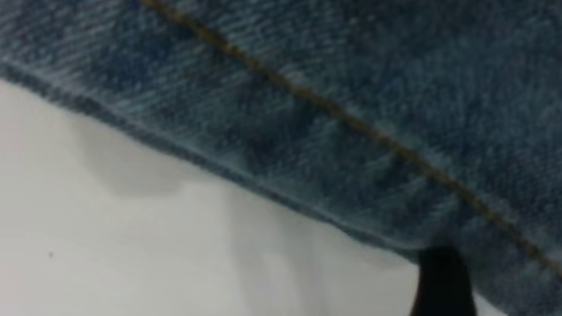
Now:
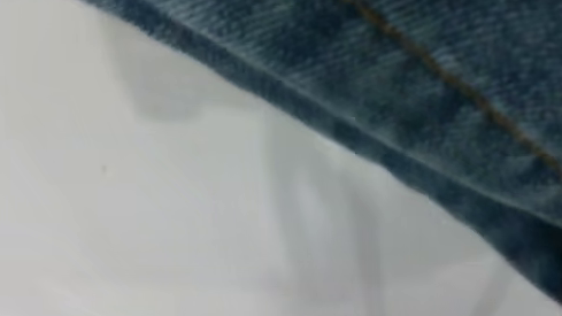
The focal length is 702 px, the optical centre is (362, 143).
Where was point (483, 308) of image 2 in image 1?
out of view
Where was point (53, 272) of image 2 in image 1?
out of view
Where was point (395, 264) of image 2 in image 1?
out of view
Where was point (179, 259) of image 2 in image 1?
out of view
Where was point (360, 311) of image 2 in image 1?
out of view
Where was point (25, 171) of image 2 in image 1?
out of view
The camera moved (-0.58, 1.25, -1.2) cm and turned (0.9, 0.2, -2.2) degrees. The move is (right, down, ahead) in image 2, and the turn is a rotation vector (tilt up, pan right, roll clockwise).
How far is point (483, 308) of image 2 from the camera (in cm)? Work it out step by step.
Match in image 1: out of view, so can't triangulate
Depth ≈ 17.8 cm
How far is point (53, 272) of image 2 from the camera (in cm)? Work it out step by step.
Match in image 1: out of view, so can't triangulate
Depth ≈ 16.1 cm
